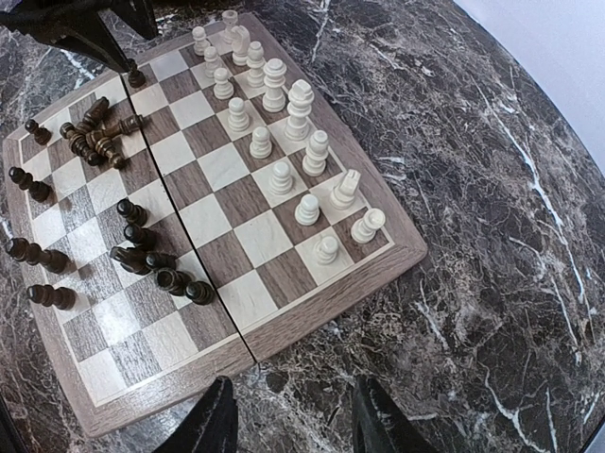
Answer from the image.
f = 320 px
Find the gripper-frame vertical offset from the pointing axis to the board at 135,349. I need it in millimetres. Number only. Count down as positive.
67
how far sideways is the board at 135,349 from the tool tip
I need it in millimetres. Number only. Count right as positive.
-106
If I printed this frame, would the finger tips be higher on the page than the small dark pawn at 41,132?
No
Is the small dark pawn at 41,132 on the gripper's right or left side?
left
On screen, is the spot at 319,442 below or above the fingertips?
Below
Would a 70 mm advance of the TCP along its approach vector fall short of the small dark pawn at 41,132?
Yes
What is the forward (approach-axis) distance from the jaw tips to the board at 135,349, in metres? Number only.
0.072
